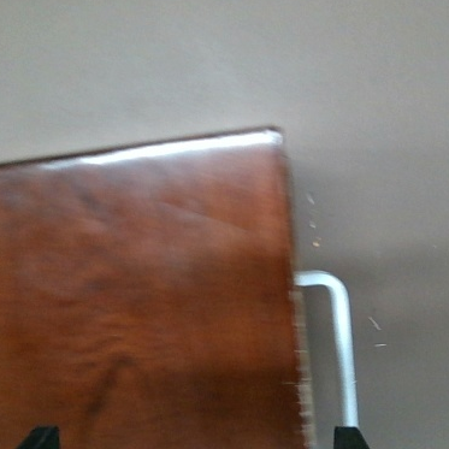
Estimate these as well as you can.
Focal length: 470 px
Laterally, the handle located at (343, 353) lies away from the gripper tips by 13 cm to the right.
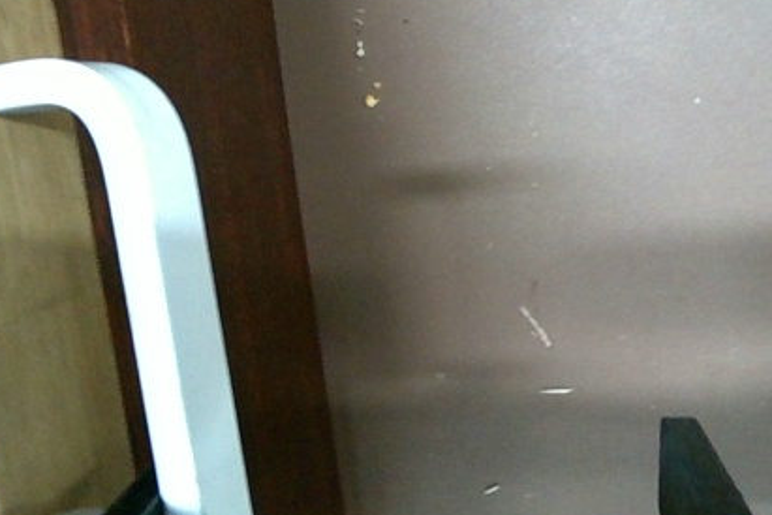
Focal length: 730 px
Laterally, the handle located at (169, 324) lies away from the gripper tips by 4 cm to the left.
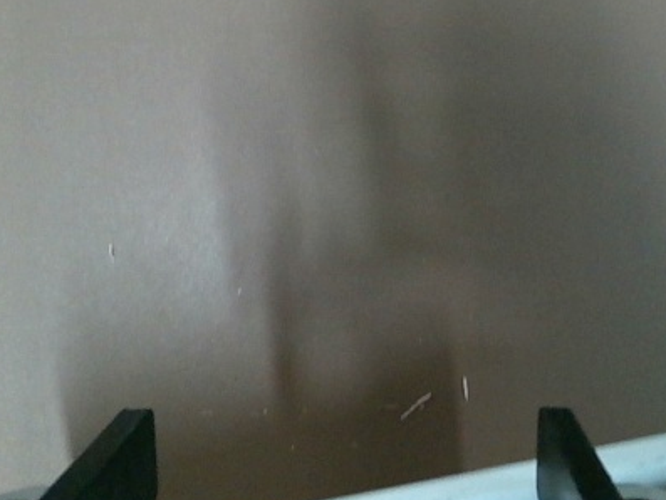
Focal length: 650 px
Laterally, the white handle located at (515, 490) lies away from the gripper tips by 4 cm to the right.
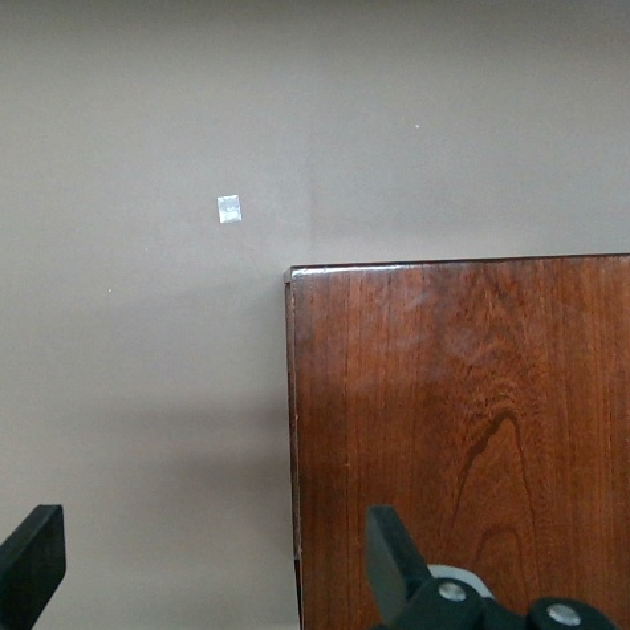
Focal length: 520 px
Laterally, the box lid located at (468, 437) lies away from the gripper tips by 17 cm to the right.
